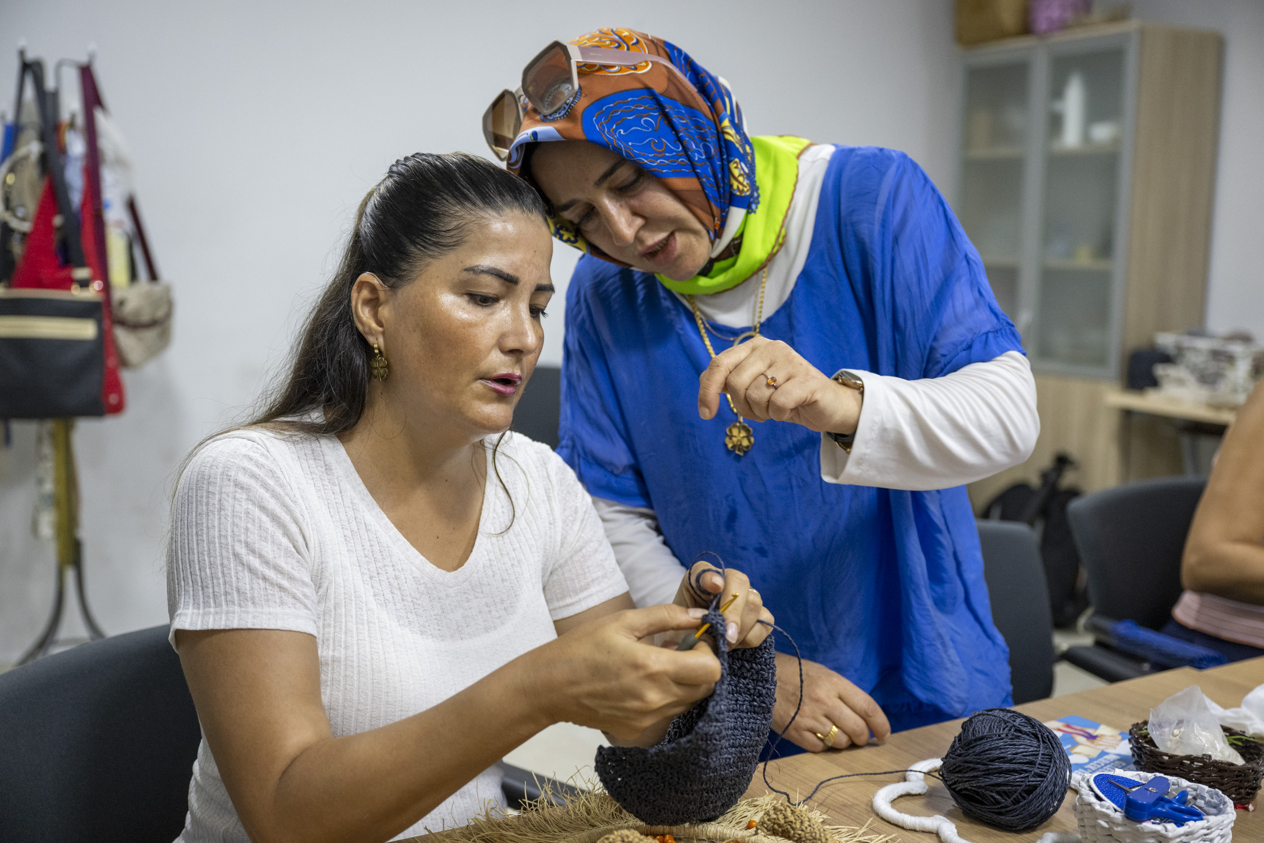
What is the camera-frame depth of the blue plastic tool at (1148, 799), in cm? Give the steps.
Edges: (1093, 777), (1204, 815)
True size parallel to the image plane ≈ 10.9 cm
Size in pixels = √((1204 − 1093)² + (815 − 777)²) = 117 px
Focal length ≈ 1030 px
Distance from the camera = focal length × true size ÷ size in pixels = 1030 × 10.9 ÷ 117 = 96.0 cm
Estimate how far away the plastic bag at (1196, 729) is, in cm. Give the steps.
Edges: (1192, 685), (1240, 764)
True size parallel to the image plane ≈ 10.0 cm
Size in pixels = √((1240 − 1192)² + (764 − 685)²) = 92 px
Distance from the camera = focal length × true size ÷ size in pixels = 1030 × 10.0 ÷ 92 = 112.0 cm
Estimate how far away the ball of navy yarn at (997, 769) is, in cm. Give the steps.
Edges: (939, 769), (1070, 769)
True size parallel to the image plane ≈ 13.3 cm
Size in pixels = 1070 − 939 = 131 px
Distance from the camera = focal length × true size ÷ size in pixels = 1030 × 13.3 ÷ 131 = 104.6 cm
